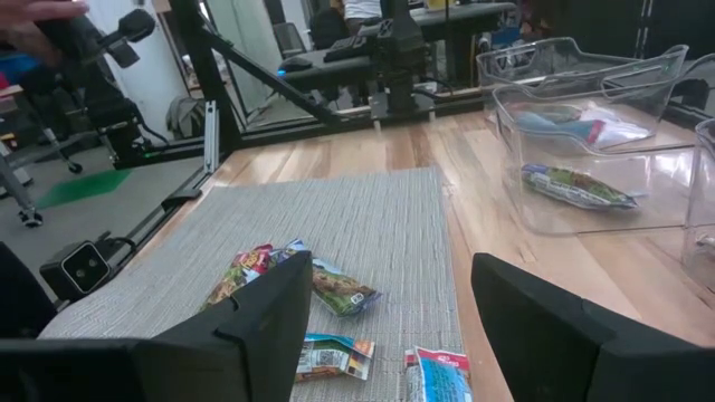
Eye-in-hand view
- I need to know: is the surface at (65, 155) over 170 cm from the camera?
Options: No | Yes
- Yes
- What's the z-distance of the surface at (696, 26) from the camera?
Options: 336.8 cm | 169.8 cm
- 336.8 cm
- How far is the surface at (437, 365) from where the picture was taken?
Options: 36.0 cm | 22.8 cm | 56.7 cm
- 22.8 cm
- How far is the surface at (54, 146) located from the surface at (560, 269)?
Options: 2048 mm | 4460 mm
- 4460 mm
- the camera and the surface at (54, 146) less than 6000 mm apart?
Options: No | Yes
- Yes
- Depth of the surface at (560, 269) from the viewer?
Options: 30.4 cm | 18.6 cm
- 30.4 cm
